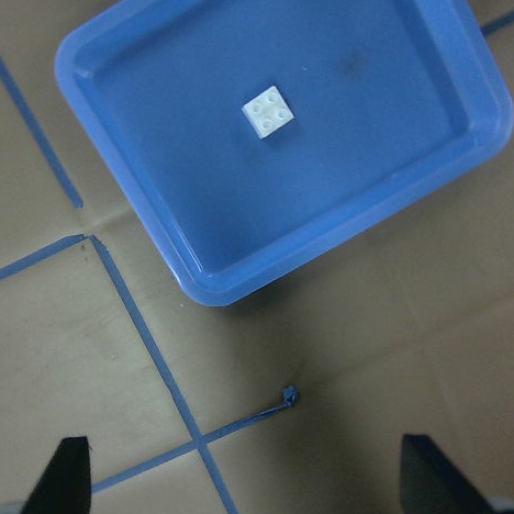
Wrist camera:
is the blue tray at (387,77) more right than the gripper fingers
Yes or no?
yes
Compute the distance along the gripper's forward axis from the finger tips to the blue tray at (387,77). In cm, please. No need to be exact.
34
